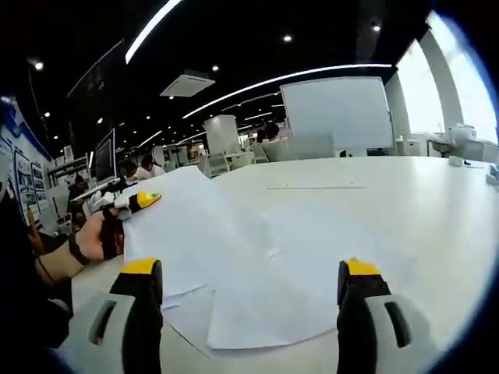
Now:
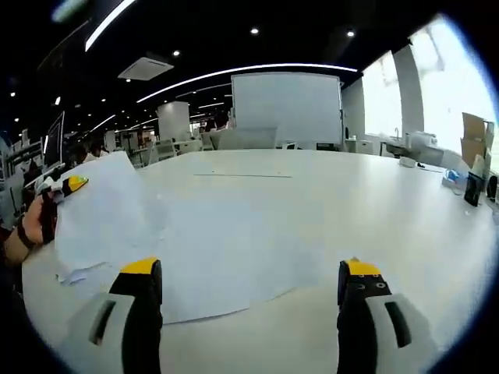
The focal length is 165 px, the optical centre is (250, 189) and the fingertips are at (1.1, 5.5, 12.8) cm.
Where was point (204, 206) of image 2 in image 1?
[296, 220]
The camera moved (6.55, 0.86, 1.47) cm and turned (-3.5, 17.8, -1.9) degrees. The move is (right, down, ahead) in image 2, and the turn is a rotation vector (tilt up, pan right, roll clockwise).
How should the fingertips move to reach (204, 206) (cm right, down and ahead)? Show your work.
Same point in image 1: (296, 220)
Lens distortion: small
Without the rotation = (296, 220) rotated by (3.5, -17.8, 1.9) degrees = (243, 209)
Shift in x = 243 − 204 = 39 px
Pixels from centre = 243 − 250 = -7 px
Depth = (focal length × move right − pixels from centre × move ahead) / shift = (165 × 6.55 − (-7) × 1.47) / 39 = (1080.75 − (-10.29)) / 39 = 1091.04 / 39 = 28.0 cm
Right of the camera ≈ -7.9 cm
Down from the camera ≈ 3.0 cm
From the fingertips = (right, down, depth) − fingertips = (-7.9, 3.0, 28.0) − (1.1, 5.5, 12.8) = (-9.0, -2.5, 15.2) cm
If I closed now, would that point be between the fingertips? no
